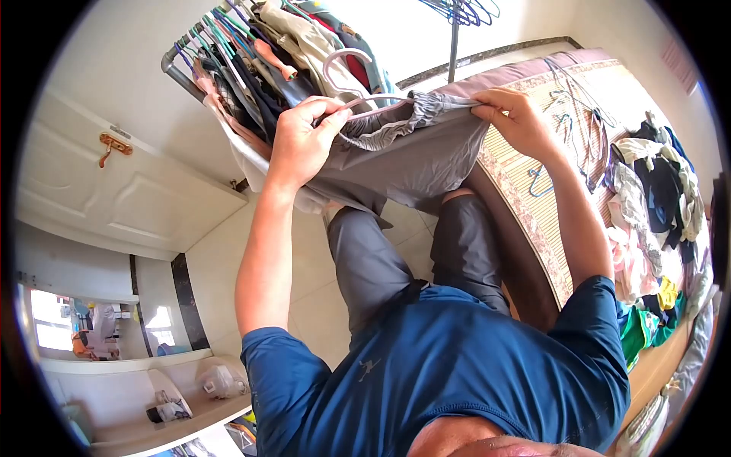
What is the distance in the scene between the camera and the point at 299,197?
53.3 centimetres

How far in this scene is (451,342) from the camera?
0.862 feet

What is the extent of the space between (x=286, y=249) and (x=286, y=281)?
0.051 m

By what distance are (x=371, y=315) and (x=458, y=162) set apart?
39.6cm

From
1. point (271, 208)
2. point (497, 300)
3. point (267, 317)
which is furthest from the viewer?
point (497, 300)

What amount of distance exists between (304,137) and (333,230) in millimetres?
408

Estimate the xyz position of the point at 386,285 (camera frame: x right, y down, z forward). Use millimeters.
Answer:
(36, 139, 586)

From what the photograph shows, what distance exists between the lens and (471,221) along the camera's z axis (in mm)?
549

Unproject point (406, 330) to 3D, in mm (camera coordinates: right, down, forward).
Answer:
(53, 150, 329)

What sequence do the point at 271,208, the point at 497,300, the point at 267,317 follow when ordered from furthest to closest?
the point at 497,300 → the point at 267,317 → the point at 271,208

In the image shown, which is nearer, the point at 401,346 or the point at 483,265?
the point at 401,346

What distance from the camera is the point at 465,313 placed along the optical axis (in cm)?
35.1

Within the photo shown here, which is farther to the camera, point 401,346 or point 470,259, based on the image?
point 470,259

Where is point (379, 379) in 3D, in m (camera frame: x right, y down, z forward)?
(0.008, 0.169, 0.228)

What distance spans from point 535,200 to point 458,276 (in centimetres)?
28.0

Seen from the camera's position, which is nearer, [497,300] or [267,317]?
[267,317]

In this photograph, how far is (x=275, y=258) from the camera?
0.290 m

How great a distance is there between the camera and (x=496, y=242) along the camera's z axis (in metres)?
0.545

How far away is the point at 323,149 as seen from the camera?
25.6 cm

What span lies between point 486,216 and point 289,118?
1.674 feet

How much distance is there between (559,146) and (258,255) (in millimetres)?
434

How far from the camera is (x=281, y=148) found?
0.241m

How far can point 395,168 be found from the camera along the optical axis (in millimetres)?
409
